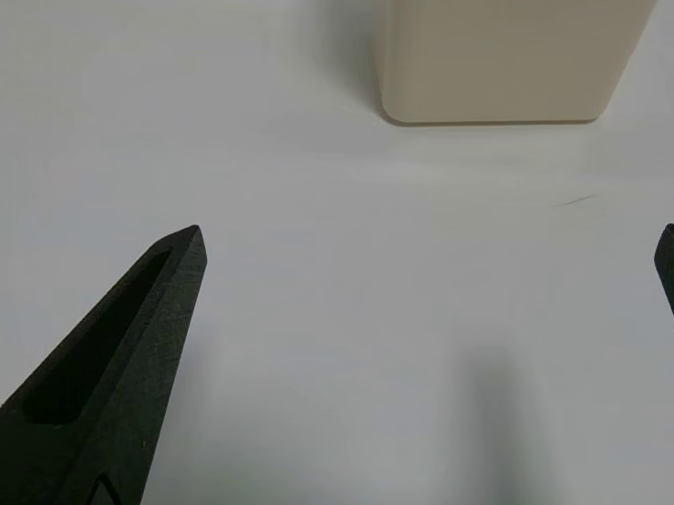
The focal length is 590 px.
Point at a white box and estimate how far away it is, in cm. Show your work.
Location: (520, 29)
Endpoints: (381, 31), (642, 31)
Apparent size = 642 - 381 = 261 px
Actual size ≈ 10.8 cm
Depth = focal length * actual size / apparent size = 590 * 10.8 / 261 = 24.4 cm
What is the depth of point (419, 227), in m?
0.240
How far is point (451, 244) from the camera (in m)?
0.235
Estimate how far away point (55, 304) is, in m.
0.209
